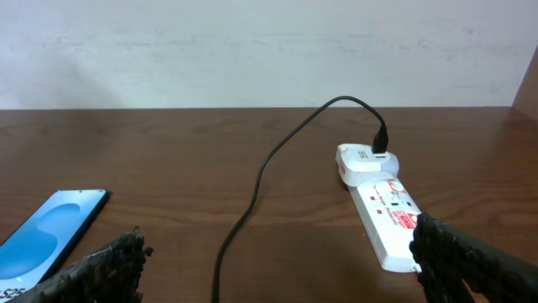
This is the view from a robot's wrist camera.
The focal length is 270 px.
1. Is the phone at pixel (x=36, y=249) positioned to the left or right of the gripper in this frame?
My answer: left.
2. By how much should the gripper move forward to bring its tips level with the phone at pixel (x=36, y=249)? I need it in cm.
14.1 cm or so.
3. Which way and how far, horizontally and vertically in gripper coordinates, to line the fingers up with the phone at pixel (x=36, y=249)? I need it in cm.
It's 24.2 cm to the left and 14.1 cm down.
